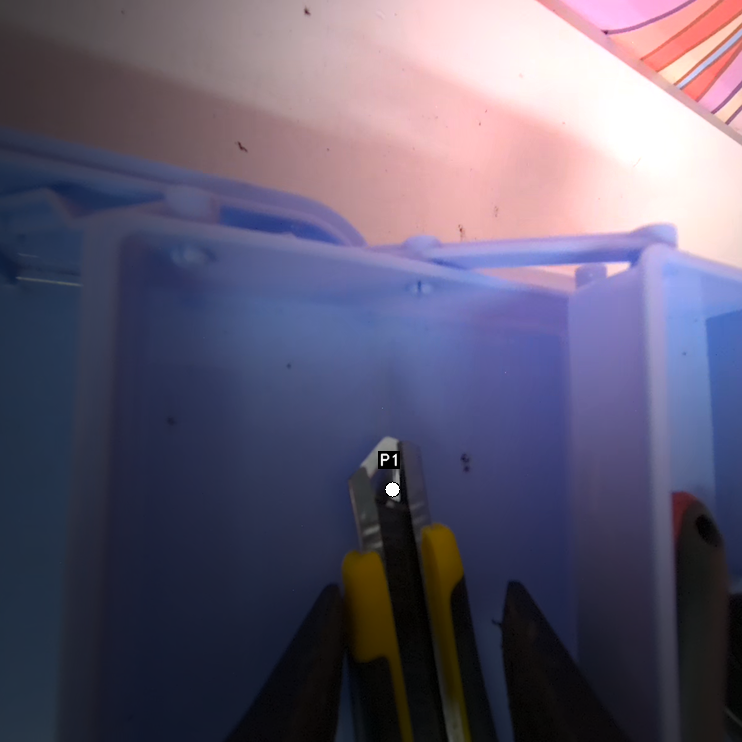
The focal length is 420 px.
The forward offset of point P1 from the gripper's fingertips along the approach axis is 0.6 inches.
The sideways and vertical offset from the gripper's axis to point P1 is 0.2 inches left and 0.7 inches up.
